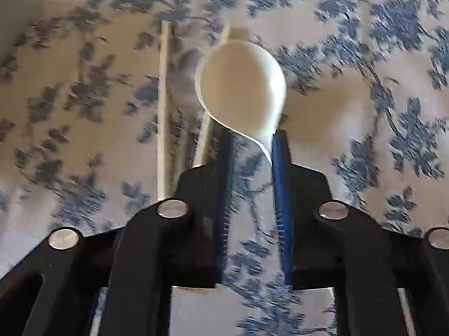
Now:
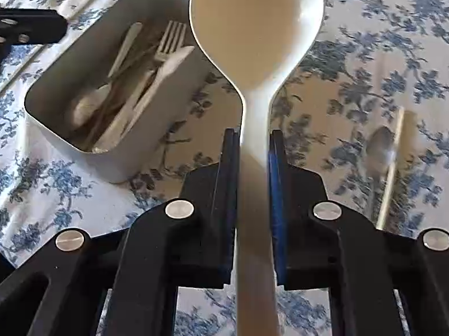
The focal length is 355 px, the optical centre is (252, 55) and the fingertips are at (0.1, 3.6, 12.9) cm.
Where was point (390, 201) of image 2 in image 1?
[209, 140]
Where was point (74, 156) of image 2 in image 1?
out of view
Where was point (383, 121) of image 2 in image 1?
[201, 45]
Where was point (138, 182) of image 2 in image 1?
out of view
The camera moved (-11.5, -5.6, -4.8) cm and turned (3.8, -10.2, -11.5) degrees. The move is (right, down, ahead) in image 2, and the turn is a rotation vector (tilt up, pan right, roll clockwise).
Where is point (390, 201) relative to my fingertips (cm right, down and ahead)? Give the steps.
Match in image 1: (209, 140)
Lens distortion: too large to triangulate
Estimated depth ≈ 26.3 cm
Right of the camera ≈ 11.6 cm
Down from the camera ≈ 12.3 cm
From the fingertips = (right, down, depth) - fingertips = (11.6, 12.3, 26.3) - (0.1, 3.6, 12.9) = (11.5, 8.7, 13.4) cm
Between the fingers? no
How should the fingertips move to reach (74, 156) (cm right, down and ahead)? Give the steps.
Match in image 1: out of view, so can't triangulate
Estimated depth ≈ 27.1 cm
Right of the camera ≈ -15.4 cm
Down from the camera ≈ 8.8 cm
From the fingertips = (right, down, depth) - fingertips = (-15.4, 8.8, 27.1) - (0.1, 3.6, 12.9) = (-15.5, 5.2, 14.2) cm
Between the fingers? no
